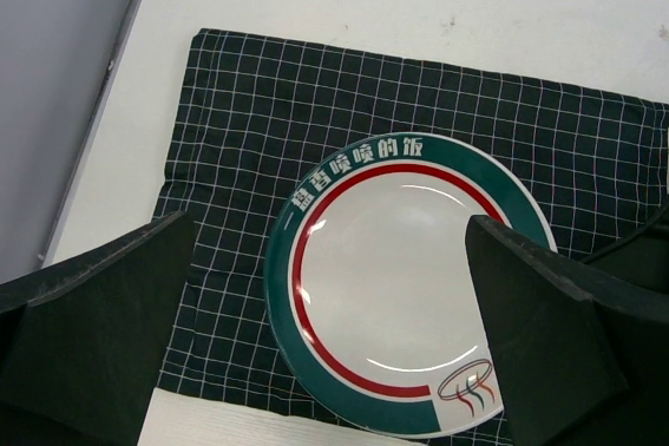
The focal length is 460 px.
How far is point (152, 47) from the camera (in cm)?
40.9
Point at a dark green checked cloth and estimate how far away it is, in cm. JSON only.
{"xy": [269, 104], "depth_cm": 38.6}
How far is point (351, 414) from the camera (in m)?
0.293
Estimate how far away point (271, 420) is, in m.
0.335
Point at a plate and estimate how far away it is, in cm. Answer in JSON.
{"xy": [373, 310], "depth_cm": 33.9}
